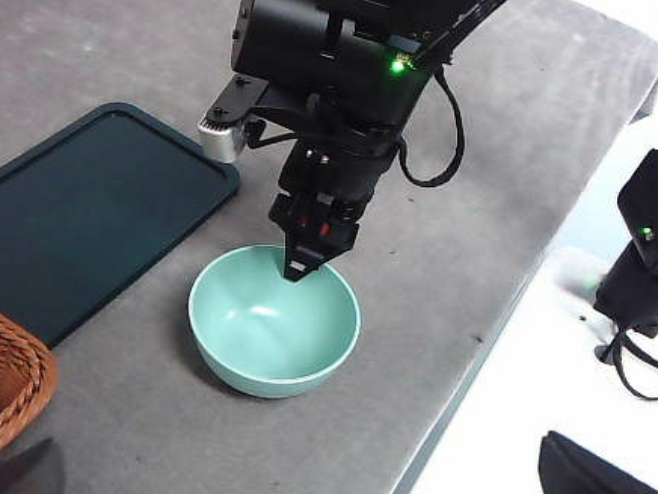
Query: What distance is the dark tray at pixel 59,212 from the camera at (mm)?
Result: The dark tray at pixel 59,212 is at a depth of 565 mm.
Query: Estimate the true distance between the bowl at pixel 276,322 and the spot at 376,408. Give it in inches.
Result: The estimated distance from the spot at 376,408 to the bowl at pixel 276,322 is 3.9 in.
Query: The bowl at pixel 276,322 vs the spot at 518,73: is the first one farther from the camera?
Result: no
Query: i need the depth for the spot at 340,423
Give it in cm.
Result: The depth of the spot at 340,423 is 48.2 cm.
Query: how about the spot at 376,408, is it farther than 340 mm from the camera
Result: yes
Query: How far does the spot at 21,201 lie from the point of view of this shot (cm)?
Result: The spot at 21,201 has a depth from the camera of 56.6 cm.
